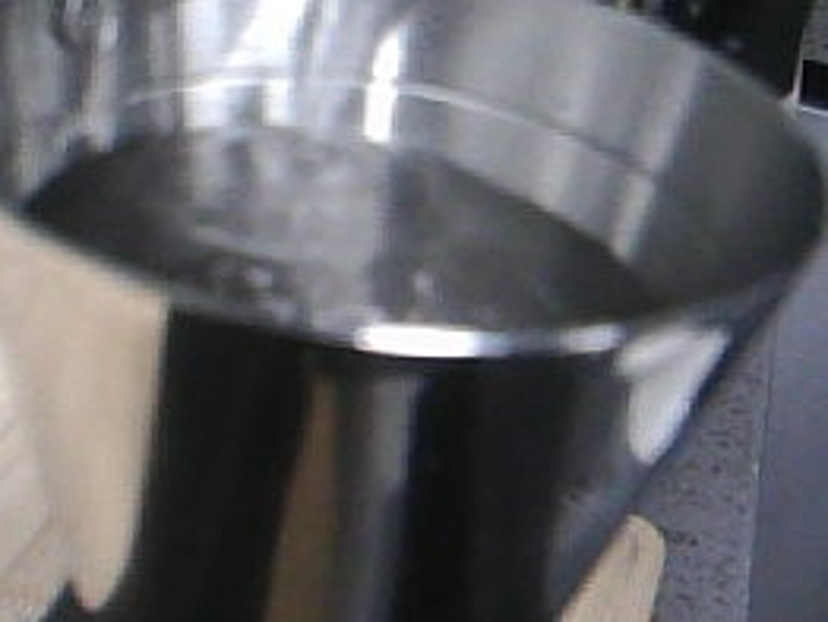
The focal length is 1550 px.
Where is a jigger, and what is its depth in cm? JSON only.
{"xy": [336, 516], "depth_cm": 6.7}
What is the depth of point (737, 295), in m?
0.068
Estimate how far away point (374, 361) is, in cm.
6.0
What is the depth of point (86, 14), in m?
0.094
